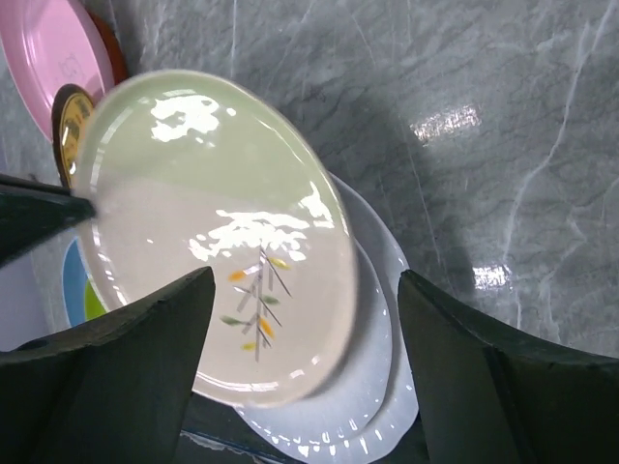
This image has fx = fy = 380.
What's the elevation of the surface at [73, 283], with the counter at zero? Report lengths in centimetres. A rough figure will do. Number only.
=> 6
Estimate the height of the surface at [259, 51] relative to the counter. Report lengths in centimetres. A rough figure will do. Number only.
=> 0
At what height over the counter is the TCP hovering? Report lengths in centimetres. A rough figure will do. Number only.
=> 10
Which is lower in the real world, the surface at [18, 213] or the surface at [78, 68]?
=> surface at [78, 68]
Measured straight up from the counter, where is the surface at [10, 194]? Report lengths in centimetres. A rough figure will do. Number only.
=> 14
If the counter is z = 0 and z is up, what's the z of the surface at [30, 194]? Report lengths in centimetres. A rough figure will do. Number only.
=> 13
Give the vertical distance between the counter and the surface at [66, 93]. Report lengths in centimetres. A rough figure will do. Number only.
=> 4
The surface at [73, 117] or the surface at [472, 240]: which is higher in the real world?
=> surface at [73, 117]
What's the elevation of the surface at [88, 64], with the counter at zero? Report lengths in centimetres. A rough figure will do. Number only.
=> 2
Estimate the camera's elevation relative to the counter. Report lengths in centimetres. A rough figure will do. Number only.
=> 21
